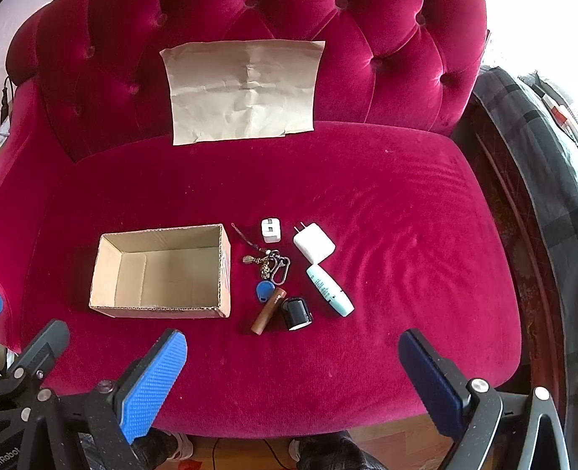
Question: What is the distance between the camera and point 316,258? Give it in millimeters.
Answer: 368 mm

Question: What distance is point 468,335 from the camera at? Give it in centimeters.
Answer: 33.6 cm

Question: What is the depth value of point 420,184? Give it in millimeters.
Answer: 461 mm

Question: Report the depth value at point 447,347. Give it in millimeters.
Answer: 329 mm

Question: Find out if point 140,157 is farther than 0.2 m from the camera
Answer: yes

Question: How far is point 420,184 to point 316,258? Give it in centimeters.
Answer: 27.7 cm

